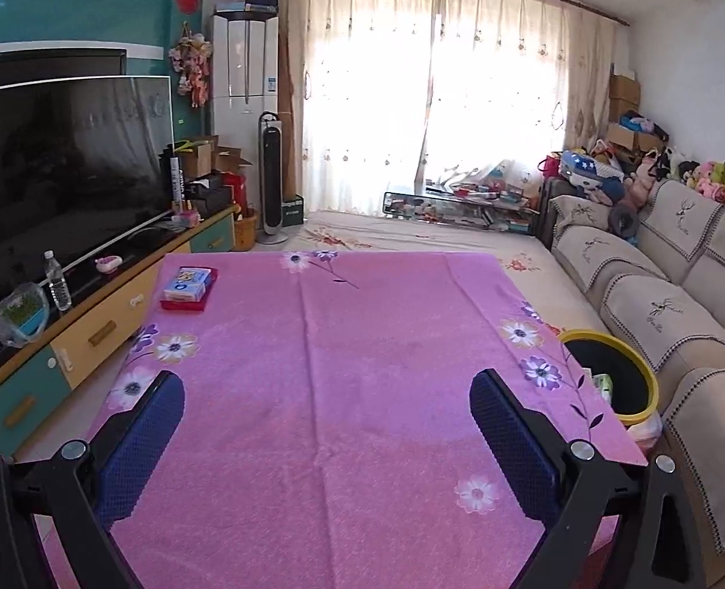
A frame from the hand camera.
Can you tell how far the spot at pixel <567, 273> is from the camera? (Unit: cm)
197
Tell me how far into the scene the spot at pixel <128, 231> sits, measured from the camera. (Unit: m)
1.52
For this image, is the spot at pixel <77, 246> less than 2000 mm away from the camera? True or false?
True.
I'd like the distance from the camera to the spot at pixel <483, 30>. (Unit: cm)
217
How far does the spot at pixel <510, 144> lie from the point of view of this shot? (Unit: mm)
2647
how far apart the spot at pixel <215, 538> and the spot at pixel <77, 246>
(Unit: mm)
1609
